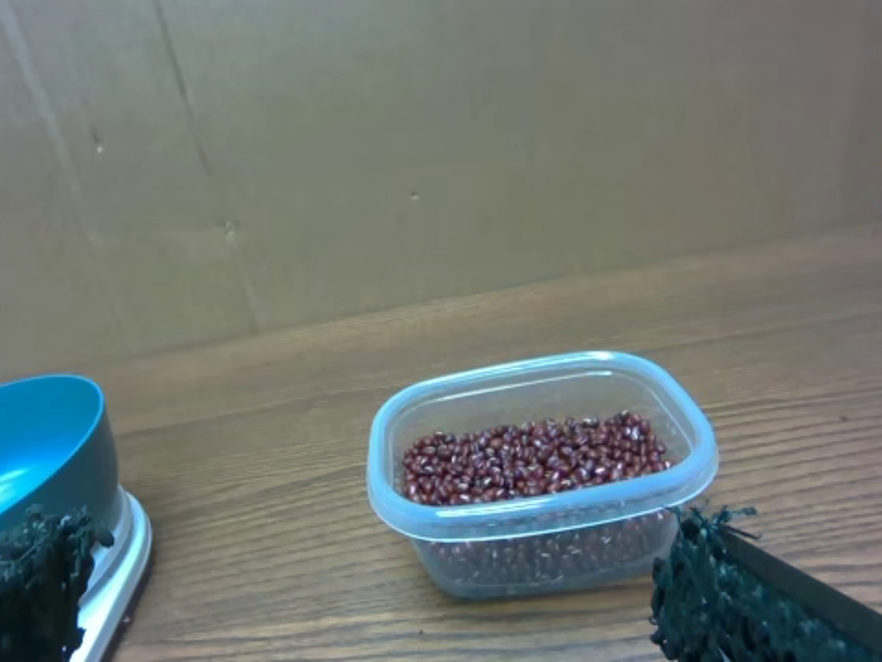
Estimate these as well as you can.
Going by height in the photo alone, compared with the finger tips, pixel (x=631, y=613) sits lower.
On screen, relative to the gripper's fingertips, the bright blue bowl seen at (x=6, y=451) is higher.
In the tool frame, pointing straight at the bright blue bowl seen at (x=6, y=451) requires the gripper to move down.
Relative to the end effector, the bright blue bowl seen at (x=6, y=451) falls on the left.
